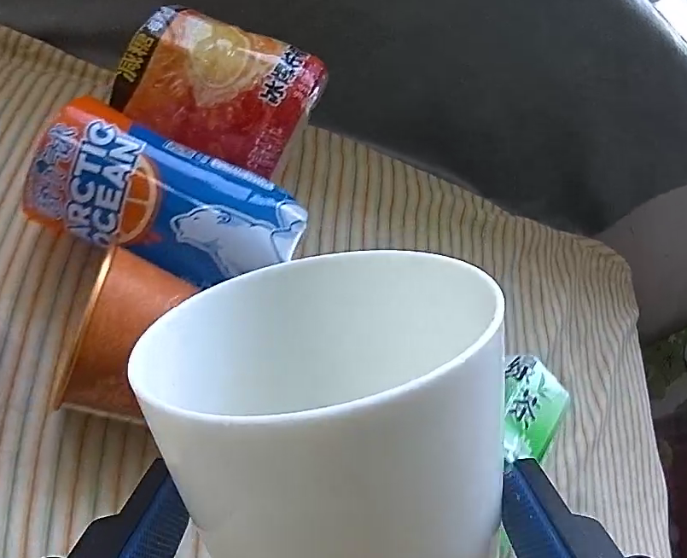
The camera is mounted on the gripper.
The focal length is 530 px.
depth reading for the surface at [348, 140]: 0.359 m
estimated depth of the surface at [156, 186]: 0.203 m
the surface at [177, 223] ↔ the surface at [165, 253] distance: 0.014 m
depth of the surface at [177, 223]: 0.205 m
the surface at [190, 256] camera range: 0.207 m
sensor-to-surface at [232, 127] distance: 0.233 m
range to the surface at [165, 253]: 0.207 m
